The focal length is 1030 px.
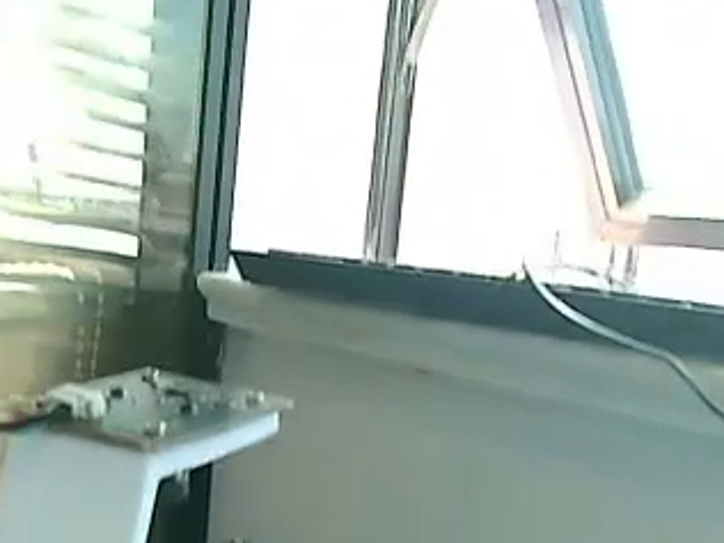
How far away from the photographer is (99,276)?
0.764 m

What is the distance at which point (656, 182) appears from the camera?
108.3 centimetres

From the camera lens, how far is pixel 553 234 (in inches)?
42.98

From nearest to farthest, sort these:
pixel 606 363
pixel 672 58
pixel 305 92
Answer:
pixel 606 363 < pixel 305 92 < pixel 672 58

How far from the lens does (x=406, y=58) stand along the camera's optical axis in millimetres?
915

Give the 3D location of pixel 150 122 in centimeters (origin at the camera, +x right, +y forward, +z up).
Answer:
(-15.7, 77.7, 11.0)

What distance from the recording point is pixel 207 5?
0.786 meters

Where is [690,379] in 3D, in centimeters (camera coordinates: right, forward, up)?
(14.5, 45.8, -4.8)

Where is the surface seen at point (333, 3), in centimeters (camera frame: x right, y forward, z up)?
(-2.4, 85.9, 21.5)

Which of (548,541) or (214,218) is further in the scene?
(214,218)

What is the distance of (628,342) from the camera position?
47.8cm

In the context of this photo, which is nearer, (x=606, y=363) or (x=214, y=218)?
(x=606, y=363)

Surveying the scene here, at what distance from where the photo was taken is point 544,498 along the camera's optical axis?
56.4 centimetres

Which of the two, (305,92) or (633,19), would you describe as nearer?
(305,92)

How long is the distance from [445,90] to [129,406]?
2.638 ft

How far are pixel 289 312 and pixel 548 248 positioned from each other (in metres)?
0.476

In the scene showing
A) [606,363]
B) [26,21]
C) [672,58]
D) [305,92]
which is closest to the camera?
[606,363]

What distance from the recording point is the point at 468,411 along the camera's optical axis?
23.91 inches

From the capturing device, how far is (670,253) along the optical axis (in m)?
1.076

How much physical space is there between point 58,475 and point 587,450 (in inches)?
16.15

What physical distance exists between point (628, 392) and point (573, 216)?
0.643 metres

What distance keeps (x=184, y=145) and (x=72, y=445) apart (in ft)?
2.053

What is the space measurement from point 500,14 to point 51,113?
1.509 feet
